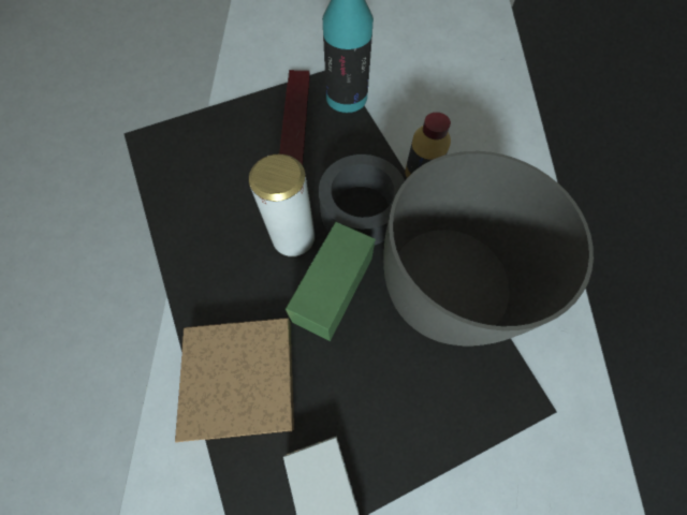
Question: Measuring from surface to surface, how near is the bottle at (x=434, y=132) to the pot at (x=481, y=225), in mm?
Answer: 57

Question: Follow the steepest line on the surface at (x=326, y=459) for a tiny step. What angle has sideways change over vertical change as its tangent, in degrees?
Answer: 90

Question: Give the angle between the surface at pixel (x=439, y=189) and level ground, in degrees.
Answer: 87

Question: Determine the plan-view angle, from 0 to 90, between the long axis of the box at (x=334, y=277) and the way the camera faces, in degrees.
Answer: 26

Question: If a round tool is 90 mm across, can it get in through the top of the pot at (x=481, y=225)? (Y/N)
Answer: Y.

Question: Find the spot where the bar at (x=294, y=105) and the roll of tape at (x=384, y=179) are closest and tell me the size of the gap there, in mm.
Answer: 52

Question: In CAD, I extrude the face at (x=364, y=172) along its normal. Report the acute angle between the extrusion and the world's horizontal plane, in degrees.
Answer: 0

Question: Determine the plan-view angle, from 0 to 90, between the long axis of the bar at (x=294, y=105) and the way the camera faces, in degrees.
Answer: 1

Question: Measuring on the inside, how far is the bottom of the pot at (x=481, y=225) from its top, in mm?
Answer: 129

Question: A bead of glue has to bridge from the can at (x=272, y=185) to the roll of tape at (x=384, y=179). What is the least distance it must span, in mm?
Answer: 16

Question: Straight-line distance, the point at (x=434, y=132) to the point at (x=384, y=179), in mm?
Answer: 81

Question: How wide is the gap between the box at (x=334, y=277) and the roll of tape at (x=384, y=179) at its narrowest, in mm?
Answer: 4

